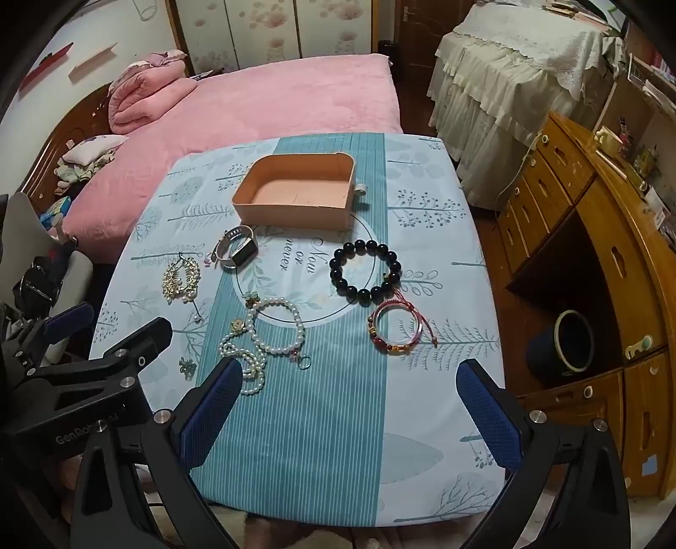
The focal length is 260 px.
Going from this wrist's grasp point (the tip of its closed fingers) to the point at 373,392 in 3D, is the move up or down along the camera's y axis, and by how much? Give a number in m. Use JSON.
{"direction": "down", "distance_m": 0.075}

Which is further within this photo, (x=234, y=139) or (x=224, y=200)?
(x=234, y=139)

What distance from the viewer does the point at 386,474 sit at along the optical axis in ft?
0.735

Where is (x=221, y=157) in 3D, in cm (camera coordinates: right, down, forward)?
(-29.5, -30.7, 48.9)

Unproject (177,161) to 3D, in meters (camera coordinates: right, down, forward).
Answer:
(-0.456, -0.340, 0.512)

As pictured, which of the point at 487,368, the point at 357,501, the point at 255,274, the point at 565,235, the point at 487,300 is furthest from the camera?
the point at 565,235

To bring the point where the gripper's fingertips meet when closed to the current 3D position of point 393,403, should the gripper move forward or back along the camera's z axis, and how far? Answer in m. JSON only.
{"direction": "forward", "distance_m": 0.132}

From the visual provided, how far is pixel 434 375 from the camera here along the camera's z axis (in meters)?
0.273

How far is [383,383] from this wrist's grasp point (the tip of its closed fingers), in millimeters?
161

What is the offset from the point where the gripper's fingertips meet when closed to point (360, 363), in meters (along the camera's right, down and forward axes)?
(0.011, 0.045, 0.154)

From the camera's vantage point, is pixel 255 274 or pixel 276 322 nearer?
pixel 276 322

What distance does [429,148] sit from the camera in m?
0.468

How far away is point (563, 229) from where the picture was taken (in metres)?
0.654

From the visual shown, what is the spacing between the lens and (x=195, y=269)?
0.344 metres

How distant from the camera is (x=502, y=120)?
2.504ft

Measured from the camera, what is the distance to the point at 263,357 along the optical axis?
285mm

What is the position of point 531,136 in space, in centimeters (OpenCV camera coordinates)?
(76.9, -65.4, 75.1)

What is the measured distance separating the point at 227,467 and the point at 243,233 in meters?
0.330

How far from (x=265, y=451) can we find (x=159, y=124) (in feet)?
5.813

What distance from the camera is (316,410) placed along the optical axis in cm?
26.0

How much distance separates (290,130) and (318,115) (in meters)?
0.130

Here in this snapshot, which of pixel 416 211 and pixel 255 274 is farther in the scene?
pixel 416 211

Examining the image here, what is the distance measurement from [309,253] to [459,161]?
1439 mm

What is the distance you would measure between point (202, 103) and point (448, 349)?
5.625 feet

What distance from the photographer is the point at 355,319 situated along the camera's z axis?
30.7 cm

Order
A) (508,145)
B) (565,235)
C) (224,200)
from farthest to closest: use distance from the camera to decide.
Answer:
1. (508,145)
2. (565,235)
3. (224,200)

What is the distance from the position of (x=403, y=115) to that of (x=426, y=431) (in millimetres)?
2226
